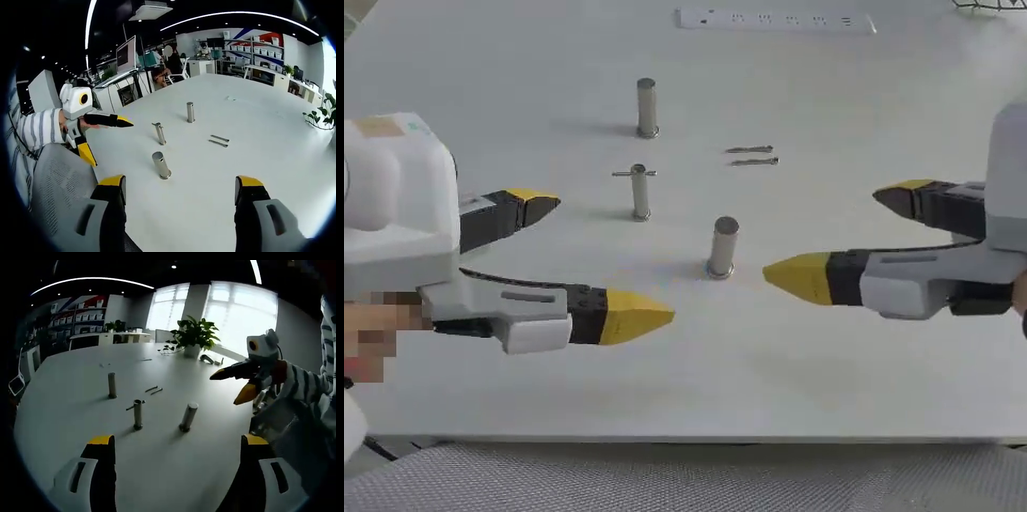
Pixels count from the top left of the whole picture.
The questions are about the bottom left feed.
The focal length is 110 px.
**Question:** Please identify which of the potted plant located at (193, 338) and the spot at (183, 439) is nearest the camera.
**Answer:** the spot at (183, 439)

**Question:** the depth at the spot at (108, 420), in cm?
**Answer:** 19.4 centimetres

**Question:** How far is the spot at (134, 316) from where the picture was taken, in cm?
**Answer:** 419.6 centimetres

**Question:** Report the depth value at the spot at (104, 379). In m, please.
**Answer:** 0.328 metres

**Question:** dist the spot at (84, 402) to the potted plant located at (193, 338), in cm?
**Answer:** 81.6 centimetres

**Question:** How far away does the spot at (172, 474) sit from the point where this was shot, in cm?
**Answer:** 13.3 centimetres

